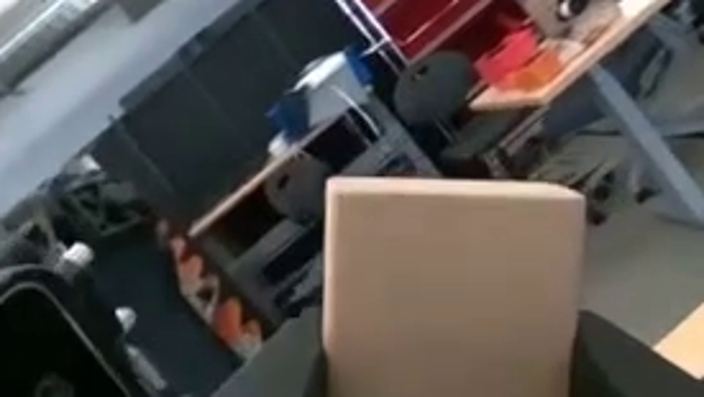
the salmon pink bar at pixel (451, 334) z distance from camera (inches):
3.8
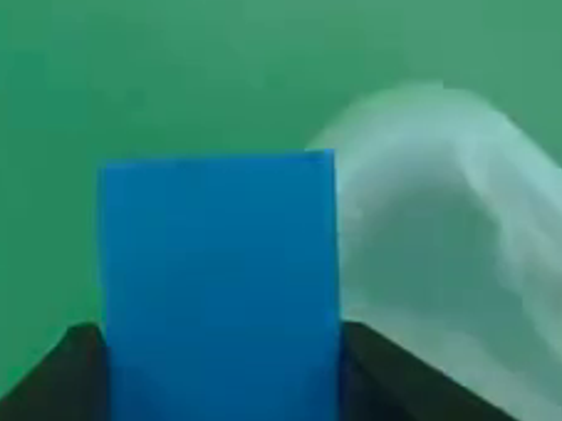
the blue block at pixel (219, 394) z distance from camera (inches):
3.9
